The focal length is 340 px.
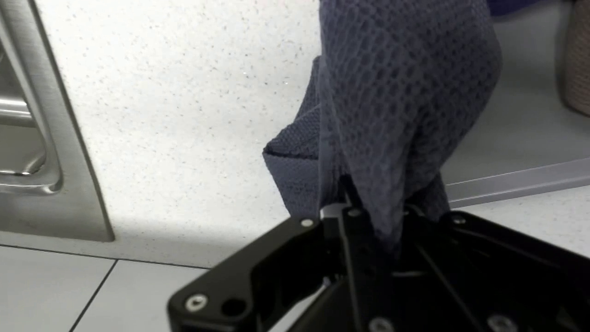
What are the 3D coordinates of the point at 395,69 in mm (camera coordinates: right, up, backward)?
(34, 32, -116)

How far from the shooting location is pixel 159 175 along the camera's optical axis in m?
0.374

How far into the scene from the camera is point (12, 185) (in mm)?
397

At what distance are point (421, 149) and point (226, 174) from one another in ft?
0.883

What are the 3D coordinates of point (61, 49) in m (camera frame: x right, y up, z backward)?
(-0.211, 0.100, -0.299)

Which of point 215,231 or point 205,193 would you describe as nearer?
point 205,193

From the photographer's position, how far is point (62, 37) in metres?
0.293

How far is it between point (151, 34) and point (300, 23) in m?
0.127

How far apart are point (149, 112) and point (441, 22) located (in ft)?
0.933

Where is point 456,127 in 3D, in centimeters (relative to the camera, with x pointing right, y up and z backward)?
(6.1, 1.3, -12.9)

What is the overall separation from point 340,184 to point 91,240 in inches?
17.10

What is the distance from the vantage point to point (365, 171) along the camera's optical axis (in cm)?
12.2

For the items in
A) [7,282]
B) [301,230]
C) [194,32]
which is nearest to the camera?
[301,230]

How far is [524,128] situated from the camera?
11.71 inches

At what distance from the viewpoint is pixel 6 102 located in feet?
1.471

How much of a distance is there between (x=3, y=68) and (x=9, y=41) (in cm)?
13.0

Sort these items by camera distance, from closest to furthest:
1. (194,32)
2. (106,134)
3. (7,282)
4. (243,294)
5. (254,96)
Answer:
(243,294), (194,32), (254,96), (106,134), (7,282)

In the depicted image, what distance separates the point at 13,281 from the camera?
0.437 m

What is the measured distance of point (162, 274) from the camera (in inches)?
17.87

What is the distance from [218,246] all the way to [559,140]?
1.259ft

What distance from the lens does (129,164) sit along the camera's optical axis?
36.9cm

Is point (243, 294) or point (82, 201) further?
point (82, 201)

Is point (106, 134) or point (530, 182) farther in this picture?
point (106, 134)
